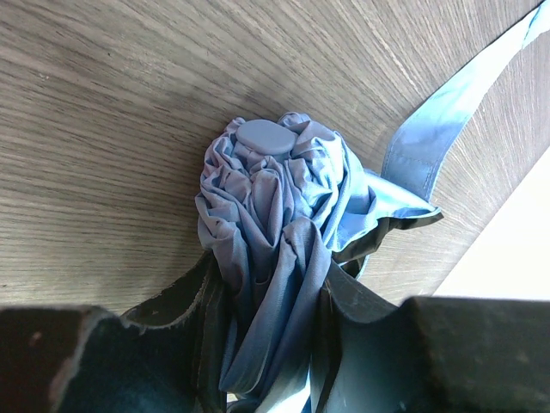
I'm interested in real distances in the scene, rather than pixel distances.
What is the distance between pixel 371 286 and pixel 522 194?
0.456 metres

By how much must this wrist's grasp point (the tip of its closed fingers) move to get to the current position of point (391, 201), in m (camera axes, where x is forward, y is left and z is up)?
(0.009, -0.057, 0.021)

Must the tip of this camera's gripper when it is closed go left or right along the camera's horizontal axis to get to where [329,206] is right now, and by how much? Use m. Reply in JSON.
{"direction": "right", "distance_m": 0.021}

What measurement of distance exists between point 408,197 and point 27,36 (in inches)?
6.01

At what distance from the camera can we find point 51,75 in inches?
3.16

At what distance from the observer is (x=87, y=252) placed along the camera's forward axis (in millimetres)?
113

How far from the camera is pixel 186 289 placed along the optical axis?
88mm

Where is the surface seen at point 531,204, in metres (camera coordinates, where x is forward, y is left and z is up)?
(0.608, -0.466, 0.007)

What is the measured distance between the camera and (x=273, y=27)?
11.1cm

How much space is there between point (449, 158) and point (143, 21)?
27.1cm

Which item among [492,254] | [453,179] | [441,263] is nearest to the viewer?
[453,179]

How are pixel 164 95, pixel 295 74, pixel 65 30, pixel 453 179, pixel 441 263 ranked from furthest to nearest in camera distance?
pixel 441 263
pixel 453 179
pixel 295 74
pixel 164 95
pixel 65 30

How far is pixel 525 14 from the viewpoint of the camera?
227mm

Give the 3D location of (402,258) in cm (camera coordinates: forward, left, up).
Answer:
(36.5, -13.8, -5.4)

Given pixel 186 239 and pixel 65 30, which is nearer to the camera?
pixel 65 30

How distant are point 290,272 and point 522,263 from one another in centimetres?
67.7

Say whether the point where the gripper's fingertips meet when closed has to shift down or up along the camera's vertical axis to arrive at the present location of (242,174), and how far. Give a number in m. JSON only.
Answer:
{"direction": "up", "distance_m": 0.029}

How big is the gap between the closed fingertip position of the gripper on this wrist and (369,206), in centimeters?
4.7

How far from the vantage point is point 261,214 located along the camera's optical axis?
102 millimetres

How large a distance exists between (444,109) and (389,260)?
0.559ft

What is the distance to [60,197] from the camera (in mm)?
97

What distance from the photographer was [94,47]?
8.3 cm

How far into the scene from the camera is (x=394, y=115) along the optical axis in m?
0.190

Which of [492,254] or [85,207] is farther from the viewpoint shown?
[492,254]

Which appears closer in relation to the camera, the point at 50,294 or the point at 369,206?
the point at 50,294

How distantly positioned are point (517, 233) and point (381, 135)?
0.576 m

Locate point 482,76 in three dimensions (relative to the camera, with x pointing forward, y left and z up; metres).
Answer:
(0.228, -0.141, 0.090)
